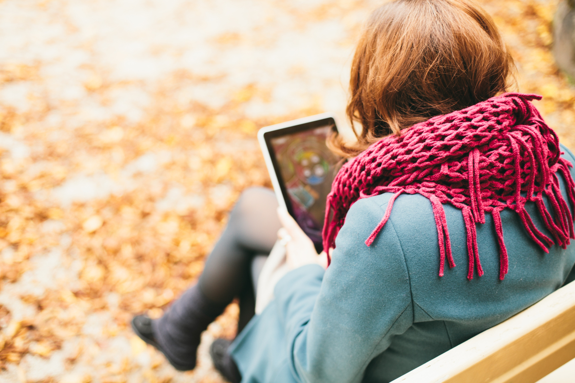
Prompt: The tablet at (301, 168) — depth? Reply in plain English.
Response: Close to 60.8 centimetres.

Prompt: What's the distance to point (98, 214) from the camera position? Reply in plain English.
Response: The depth is 82.9 centimetres.

Prompt: How far does point (22, 123) lie from the point of view of this shot? Reply in plain English.
Response: Its depth is about 89.8 centimetres.

Prompt: Would you say point (301, 252) is behind point (385, 320), depth-wise, from the camera's view?
Response: yes

Prompt: Point (301, 252) from the tablet at (301, 168), distance? Reply in plain English.
Response: roughly 14.2 centimetres

Prompt: Measure the straight-line distance from point (22, 123) to point (385, 320). Reply in plain English.
Response: They're about 90.8 centimetres apart.

